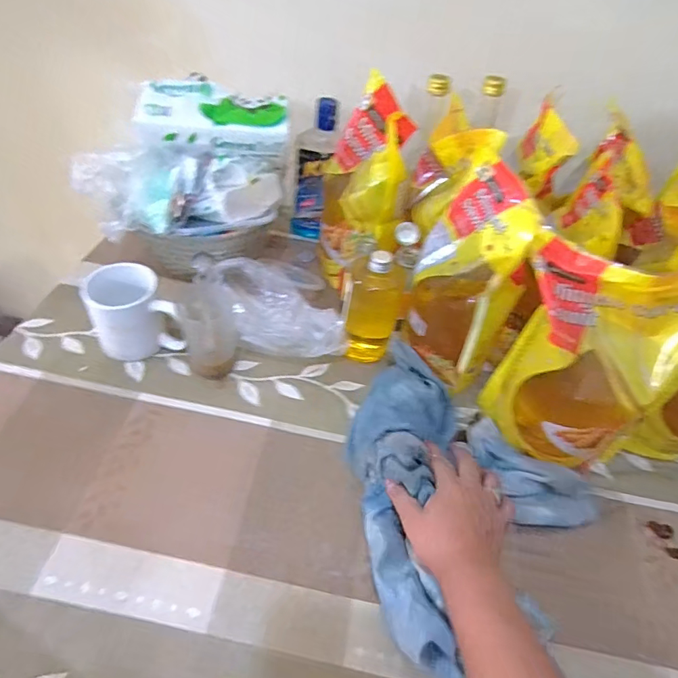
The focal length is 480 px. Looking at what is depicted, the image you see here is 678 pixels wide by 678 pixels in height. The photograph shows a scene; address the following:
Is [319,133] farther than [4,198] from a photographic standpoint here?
No

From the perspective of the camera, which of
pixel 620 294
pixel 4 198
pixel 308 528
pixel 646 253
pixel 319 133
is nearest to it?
pixel 620 294

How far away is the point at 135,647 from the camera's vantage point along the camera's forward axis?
0.407 m

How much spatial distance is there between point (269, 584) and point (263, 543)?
1.56 inches

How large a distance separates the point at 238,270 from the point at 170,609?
0.389m

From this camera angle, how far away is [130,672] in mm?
396

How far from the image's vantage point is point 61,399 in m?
0.562

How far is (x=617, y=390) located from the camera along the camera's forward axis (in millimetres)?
465

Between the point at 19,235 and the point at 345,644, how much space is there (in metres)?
1.466

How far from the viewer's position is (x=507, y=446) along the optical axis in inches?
21.76

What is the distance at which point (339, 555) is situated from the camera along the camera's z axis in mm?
474

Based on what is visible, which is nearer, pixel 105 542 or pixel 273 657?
pixel 273 657

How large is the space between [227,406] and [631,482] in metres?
0.494

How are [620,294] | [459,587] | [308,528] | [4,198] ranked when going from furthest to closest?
1. [4,198]
2. [308,528]
3. [620,294]
4. [459,587]

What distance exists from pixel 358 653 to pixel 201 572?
0.161m

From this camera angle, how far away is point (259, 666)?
40.8 cm

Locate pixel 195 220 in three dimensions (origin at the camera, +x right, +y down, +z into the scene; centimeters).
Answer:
(-18.6, -15.2, 61.7)

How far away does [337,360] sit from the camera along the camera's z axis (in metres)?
0.650

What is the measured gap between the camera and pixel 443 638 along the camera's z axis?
38.9 centimetres

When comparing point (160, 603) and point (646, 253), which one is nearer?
point (160, 603)

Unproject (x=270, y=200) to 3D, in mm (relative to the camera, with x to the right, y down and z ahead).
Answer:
(-93, -188, 649)

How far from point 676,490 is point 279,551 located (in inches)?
18.40

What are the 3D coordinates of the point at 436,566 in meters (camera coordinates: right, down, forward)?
(0.084, 0.196, 0.412)
